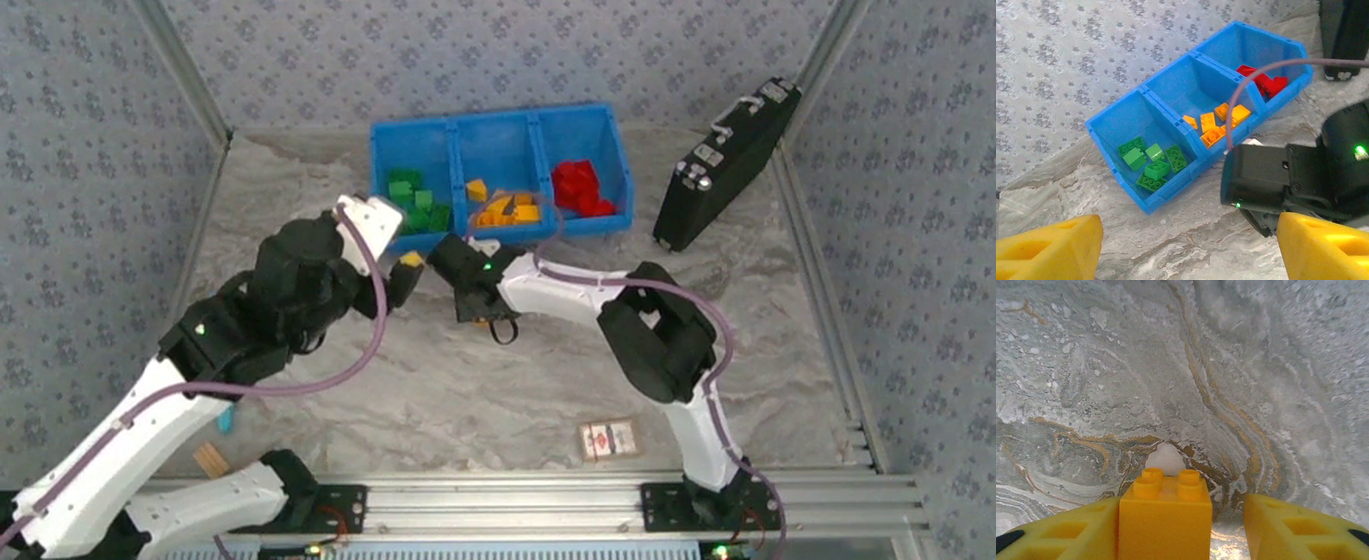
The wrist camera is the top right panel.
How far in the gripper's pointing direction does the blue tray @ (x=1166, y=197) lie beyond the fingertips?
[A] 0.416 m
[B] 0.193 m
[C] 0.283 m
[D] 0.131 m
[C]

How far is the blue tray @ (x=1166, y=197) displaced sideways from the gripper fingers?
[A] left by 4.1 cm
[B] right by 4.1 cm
[A]

